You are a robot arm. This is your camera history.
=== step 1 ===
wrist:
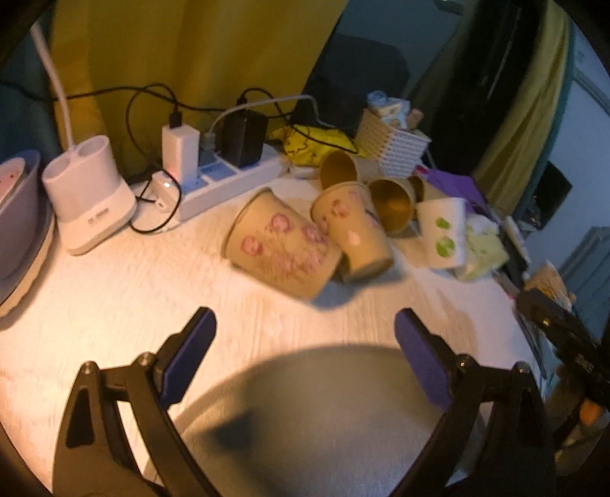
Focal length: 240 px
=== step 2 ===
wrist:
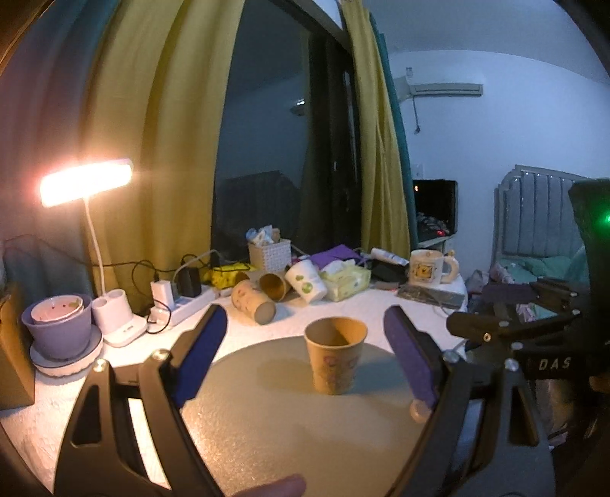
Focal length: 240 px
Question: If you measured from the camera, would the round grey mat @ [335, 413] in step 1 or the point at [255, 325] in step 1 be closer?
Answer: round grey mat @ [335, 413] in step 1

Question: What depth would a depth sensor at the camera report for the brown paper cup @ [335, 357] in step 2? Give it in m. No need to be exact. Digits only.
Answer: 0.22

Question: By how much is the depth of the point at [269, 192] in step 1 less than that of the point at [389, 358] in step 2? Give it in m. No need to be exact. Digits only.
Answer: 0.12

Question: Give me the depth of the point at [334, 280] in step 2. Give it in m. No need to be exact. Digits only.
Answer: 0.53

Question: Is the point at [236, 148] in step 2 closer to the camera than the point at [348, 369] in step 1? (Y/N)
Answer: N

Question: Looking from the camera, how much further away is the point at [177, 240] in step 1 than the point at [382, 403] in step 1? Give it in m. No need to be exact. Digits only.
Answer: 0.06

